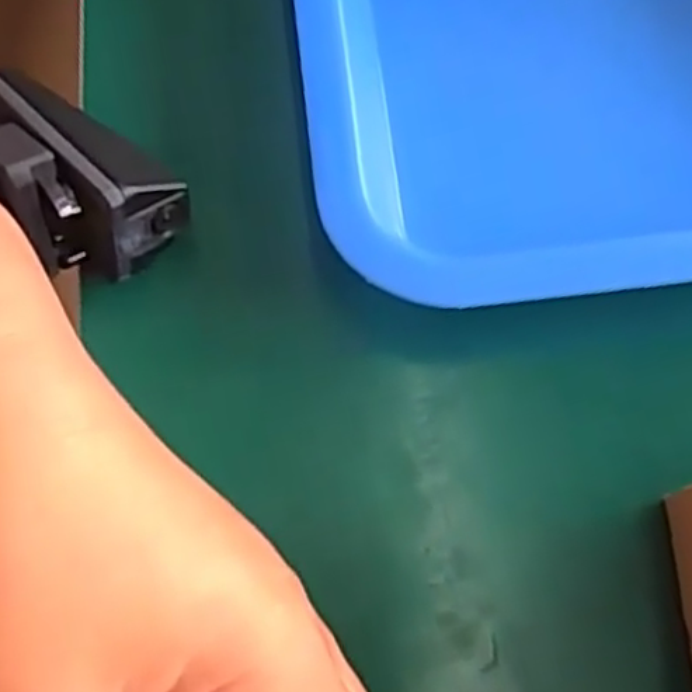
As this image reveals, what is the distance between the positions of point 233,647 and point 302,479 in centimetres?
8.7

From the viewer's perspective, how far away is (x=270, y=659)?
0.610ft

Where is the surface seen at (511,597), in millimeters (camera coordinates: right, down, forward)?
(43, 65, 246)

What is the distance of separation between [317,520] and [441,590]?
40 millimetres

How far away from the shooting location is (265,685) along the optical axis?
0.186 meters

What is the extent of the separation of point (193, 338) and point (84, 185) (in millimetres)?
58

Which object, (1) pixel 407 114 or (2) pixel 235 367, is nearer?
(2) pixel 235 367

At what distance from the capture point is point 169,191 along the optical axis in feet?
0.822

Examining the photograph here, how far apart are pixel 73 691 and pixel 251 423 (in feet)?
0.349

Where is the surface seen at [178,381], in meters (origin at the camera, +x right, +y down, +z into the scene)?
(-0.050, 0.010, 0.275)

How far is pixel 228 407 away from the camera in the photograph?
0.897 ft

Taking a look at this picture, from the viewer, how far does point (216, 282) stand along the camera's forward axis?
0.277 metres

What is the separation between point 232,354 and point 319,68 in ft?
0.286

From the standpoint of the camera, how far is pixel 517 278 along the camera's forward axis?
0.779 feet

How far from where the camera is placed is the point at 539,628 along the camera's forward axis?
244 millimetres

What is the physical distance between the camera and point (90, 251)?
0.830 ft

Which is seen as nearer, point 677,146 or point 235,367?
point 235,367

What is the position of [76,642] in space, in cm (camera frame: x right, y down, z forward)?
(-5.1, 5.6, 17.7)

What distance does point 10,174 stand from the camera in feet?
0.768

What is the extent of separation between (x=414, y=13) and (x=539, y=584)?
0.192 meters
